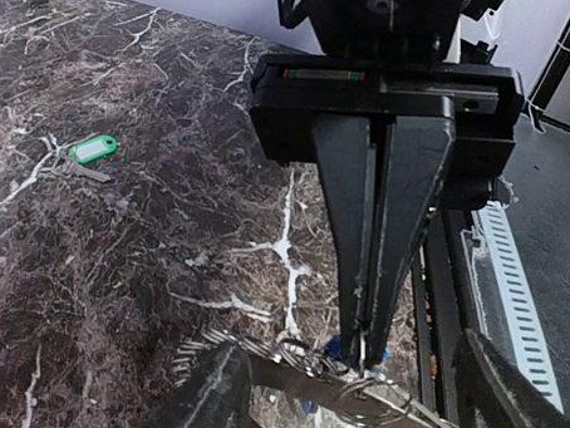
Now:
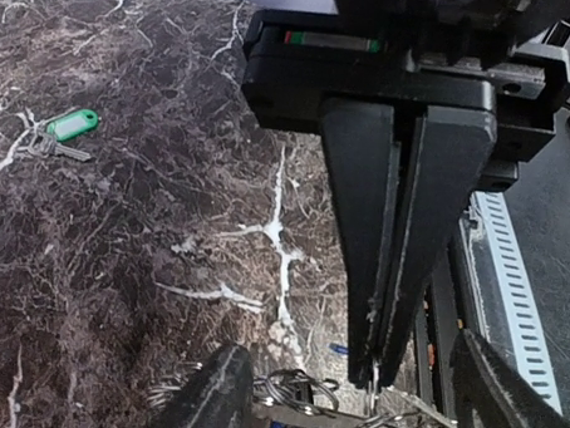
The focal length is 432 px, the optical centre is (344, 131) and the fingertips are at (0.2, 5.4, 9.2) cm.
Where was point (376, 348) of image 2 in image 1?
[364, 322]
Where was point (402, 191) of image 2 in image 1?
[378, 184]
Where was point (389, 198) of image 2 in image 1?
[368, 190]
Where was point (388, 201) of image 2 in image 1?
[367, 192]
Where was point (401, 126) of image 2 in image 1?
[375, 132]
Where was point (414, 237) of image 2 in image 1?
[391, 221]
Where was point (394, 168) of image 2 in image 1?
[371, 166]
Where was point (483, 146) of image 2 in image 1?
[444, 144]
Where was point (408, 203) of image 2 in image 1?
[384, 194]
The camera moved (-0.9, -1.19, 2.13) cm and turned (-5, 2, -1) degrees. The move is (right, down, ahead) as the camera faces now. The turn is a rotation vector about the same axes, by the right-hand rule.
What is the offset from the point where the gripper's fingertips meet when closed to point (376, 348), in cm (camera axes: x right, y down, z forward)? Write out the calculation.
Same point in image 1: (364, 322)
Lens distortion: too large to triangulate
Depth by eye ≈ 10.7 cm
Right of the camera ≈ 0.9 cm
Down from the camera ≈ 5.9 cm
Offset = (right, down, depth) − fingertips = (0.9, 5.9, 10.7) − (0.2, 5.4, 9.2) = (0.7, 0.5, 1.5) cm
Would closing now pinch that exact spot? maybe
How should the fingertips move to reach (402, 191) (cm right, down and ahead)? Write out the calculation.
Same point in image 1: (378, 184)
Lens distortion: small
Without the rotation = (378, 184) rotated by (5, -2, 1) degrees = (362, 146)
Parallax in y = 146 − 191 = -45 px
Pixels from centre = 146 − 131 = 15 px
Depth = (focal length × move down − pixels from centre × move ahead) / parallax = (432 × (-1.19) − 15 × 2.13) / (-45) = (-514.08 − 31.95) / (-45) = -546.03 / (-45) = 12.1 cm
Right of the camera = (x − centre x) × depth / focal length = (402 − 344) × 12.1 / 432 = 1.6 cm
Down from the camera = (y − centre y) × depth / focal length = (191 − 131) × 12.1 / 432 = 1.7 cm
Offset = (right, down, depth) − fingertips = (1.6, 1.7, 12.1) − (0.2, 5.4, 9.2) = (1.4, -3.7, 2.9) cm
Would closing now pinch that exact spot? no
